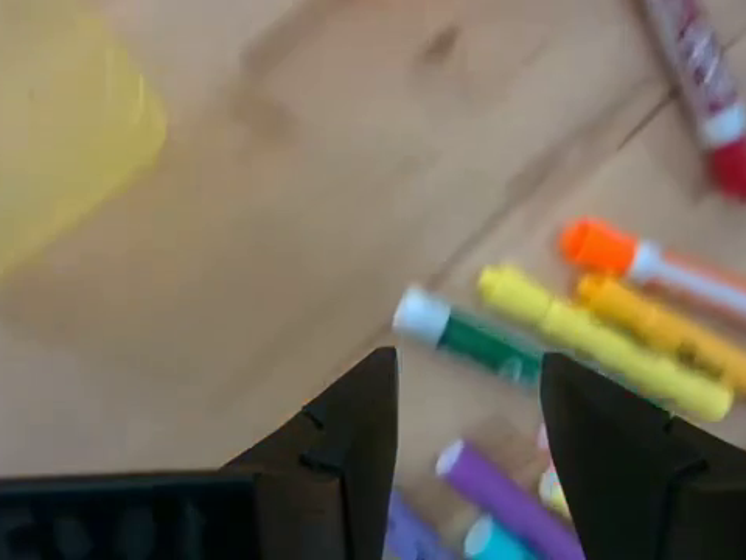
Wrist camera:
Getting the fingertips onto the red cap at x=734, y=165 requires moving 12.1 centimetres right, 3.0 centimetres up and 12.5 centimetres forward.
The photo places the orange-capped white marker at x=603, y=249 at a depth of 20.9 centimetres.
Centering the tool tip on the orange-capped white marker at x=603, y=249 calls for a sideways translation of 6.1 centimetres right.
